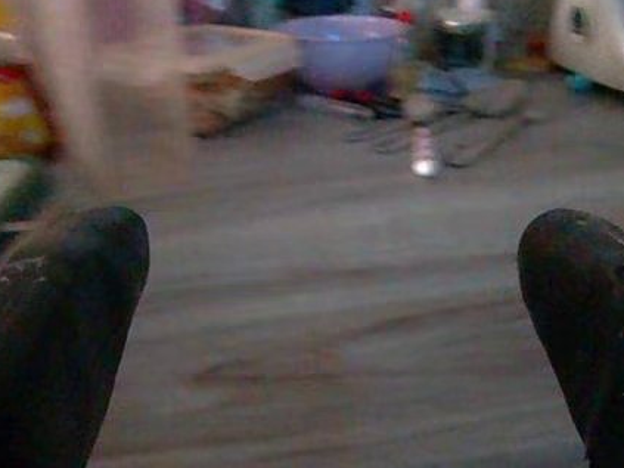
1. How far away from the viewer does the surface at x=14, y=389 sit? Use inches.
2.4 in
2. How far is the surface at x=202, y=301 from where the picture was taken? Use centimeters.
28.7 cm
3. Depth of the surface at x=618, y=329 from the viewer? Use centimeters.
7.4 cm
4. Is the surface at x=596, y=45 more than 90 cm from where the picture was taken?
No
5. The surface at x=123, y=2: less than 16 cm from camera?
No
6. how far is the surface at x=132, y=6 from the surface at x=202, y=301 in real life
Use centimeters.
19.0 cm
